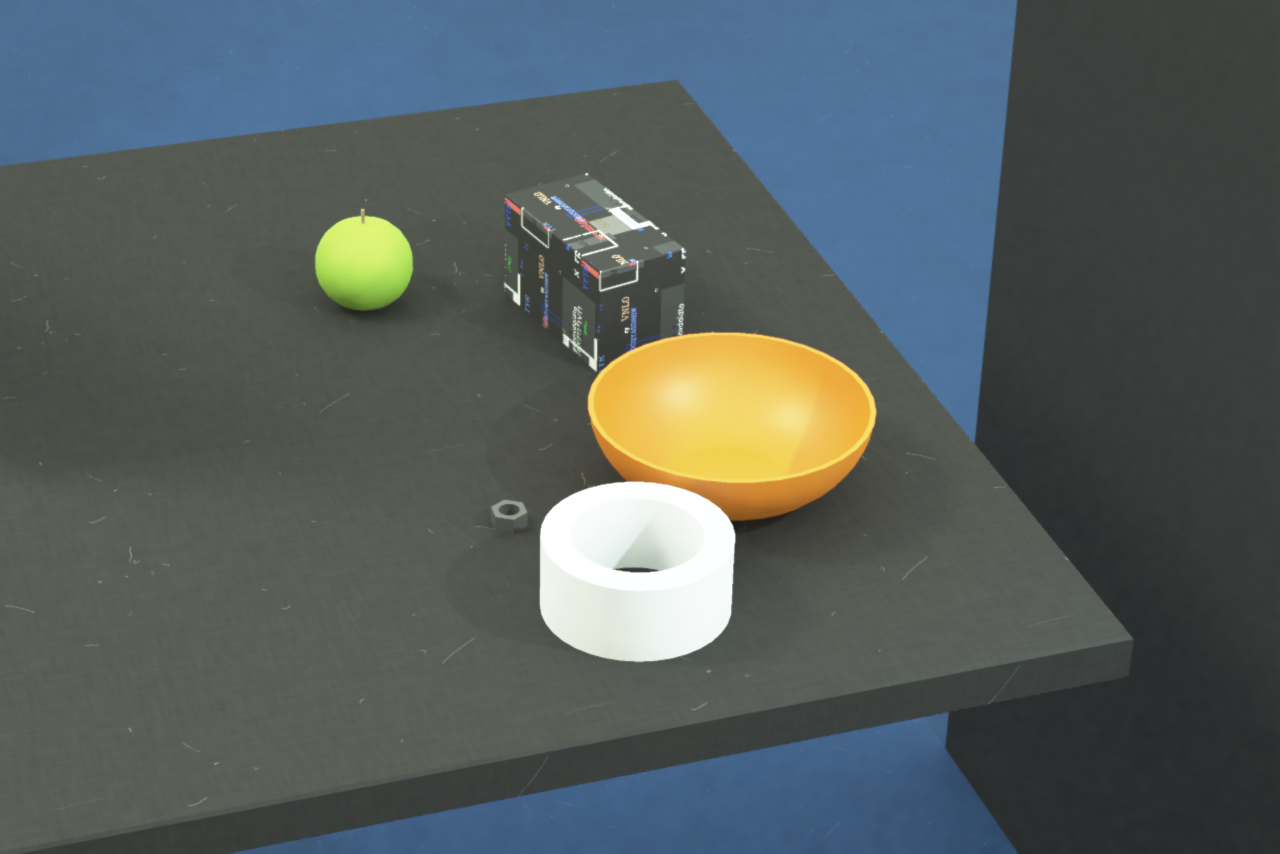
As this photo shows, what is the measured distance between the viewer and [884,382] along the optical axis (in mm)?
1980

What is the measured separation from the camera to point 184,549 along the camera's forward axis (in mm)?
1799

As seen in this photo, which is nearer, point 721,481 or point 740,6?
point 721,481

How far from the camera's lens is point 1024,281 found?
8.214ft

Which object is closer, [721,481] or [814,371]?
[721,481]

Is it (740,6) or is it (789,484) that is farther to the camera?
(740,6)

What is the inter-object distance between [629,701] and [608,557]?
0.127m

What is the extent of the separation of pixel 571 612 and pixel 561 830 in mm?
1027

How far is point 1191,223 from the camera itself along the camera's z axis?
2.216 m

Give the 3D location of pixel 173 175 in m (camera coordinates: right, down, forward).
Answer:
(-0.332, -0.179, 2.200)

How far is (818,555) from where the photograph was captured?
5.938 ft

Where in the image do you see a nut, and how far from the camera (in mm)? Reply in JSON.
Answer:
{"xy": [509, 516], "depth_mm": 1818}

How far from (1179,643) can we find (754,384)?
570mm

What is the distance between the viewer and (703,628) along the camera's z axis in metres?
1.723

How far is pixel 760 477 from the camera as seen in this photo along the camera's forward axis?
1.873 metres

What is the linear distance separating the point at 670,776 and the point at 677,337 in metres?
0.944

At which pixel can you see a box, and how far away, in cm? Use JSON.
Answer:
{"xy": [592, 269], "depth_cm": 194.9}

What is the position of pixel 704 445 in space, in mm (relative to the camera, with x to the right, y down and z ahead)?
(40, 11, 1901)

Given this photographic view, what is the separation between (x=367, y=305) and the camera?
202.2 cm
